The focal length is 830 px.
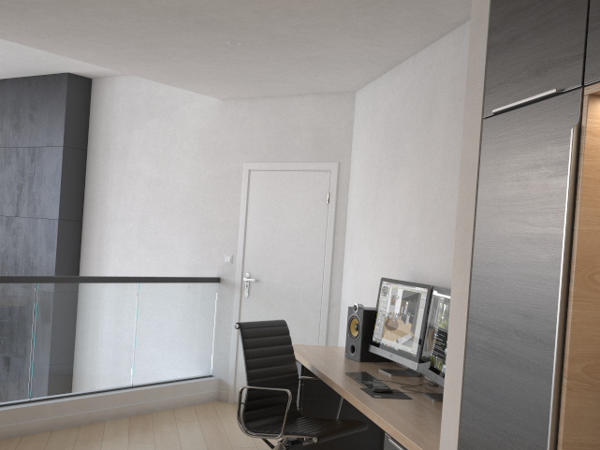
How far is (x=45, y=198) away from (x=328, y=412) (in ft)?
14.5

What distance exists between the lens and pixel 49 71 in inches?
325

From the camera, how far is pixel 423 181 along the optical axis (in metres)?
5.00

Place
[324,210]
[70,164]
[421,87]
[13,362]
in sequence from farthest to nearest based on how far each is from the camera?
1. [70,164]
2. [324,210]
3. [13,362]
4. [421,87]

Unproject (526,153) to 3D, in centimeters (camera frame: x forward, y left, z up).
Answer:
(238, -63, 20)

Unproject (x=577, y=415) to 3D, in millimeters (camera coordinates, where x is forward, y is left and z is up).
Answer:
(2072, -682, -471)

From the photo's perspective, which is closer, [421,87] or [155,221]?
[421,87]

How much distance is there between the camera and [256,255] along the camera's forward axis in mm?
7212

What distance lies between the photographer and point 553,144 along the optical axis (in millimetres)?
2229

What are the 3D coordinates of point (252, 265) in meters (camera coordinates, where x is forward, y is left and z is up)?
(7.23, 0.42, -0.35)

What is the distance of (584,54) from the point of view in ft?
6.94

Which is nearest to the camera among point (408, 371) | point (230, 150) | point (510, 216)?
point (510, 216)

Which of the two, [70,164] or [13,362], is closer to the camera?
[13,362]

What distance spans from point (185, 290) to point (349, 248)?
4.94ft

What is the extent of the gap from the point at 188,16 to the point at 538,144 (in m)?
2.89

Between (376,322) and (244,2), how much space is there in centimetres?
204

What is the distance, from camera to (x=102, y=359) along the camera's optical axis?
248 inches

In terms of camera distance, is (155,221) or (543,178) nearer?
(543,178)

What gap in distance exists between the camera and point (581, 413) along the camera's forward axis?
208 centimetres

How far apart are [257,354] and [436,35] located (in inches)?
82.1

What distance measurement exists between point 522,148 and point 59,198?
656 cm

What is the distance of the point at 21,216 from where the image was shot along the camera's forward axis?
8.55 meters

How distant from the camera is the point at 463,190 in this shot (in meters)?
2.80
